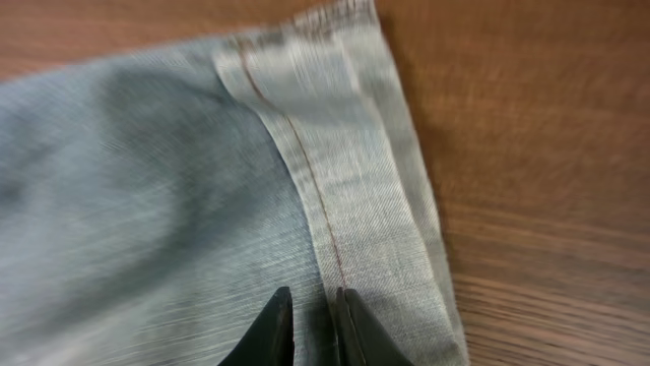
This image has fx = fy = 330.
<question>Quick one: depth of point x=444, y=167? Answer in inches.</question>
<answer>4.9</answer>
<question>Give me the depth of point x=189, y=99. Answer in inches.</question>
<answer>5.0</answer>
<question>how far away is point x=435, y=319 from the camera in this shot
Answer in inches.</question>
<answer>4.4</answer>
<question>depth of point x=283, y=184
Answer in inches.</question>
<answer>4.9</answer>
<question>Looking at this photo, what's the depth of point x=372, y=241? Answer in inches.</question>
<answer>4.6</answer>
